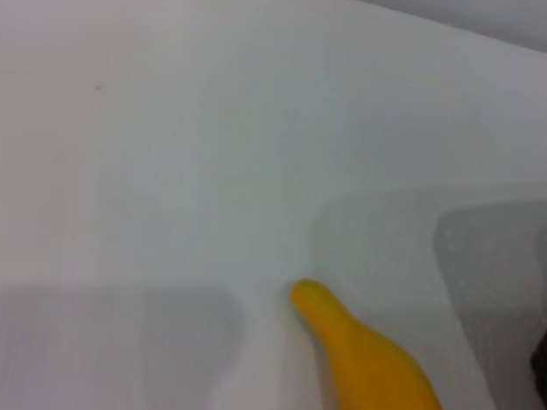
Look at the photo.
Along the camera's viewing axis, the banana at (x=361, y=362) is 18.8 cm out.
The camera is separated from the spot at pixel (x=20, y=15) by 25.9 cm.
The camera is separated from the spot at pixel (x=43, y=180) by 21.5 cm.
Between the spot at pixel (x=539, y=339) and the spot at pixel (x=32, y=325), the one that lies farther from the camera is the spot at pixel (x=539, y=339).
